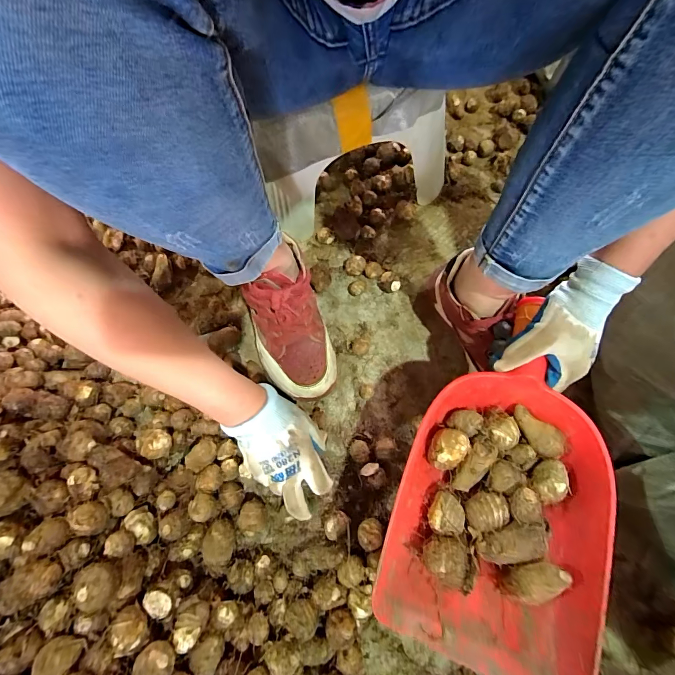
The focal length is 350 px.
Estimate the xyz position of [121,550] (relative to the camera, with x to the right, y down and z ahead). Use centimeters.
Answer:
(-22.2, 21.8, 35.8)

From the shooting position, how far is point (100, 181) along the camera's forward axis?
151 mm

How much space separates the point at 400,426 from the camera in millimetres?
456

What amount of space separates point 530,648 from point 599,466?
163 millimetres

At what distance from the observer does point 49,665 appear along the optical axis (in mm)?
301

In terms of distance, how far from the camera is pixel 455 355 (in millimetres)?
501

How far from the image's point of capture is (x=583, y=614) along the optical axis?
0.278m

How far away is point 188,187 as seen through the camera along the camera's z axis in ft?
0.586

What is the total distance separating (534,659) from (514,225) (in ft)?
1.134

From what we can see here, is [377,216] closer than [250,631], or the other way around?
[250,631]

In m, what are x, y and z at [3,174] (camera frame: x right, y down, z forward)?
(-0.178, -0.087, 0.185)

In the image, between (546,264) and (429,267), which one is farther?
(429,267)

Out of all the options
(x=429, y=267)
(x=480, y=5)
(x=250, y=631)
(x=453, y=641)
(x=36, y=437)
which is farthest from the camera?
(x=429, y=267)

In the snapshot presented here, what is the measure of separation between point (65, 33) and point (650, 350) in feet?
1.651

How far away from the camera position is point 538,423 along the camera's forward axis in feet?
1.147

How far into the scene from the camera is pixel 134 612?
0.329m

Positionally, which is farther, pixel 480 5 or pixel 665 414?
pixel 665 414

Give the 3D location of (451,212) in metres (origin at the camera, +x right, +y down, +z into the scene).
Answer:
(0.192, -0.212, 0.589)

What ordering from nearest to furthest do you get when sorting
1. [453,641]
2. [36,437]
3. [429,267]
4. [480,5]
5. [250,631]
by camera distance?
1. [480,5]
2. [453,641]
3. [250,631]
4. [36,437]
5. [429,267]

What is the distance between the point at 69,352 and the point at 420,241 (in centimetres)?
55.0

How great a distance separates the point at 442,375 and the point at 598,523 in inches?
8.91

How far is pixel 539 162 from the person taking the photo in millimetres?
222

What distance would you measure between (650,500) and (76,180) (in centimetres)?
51.7
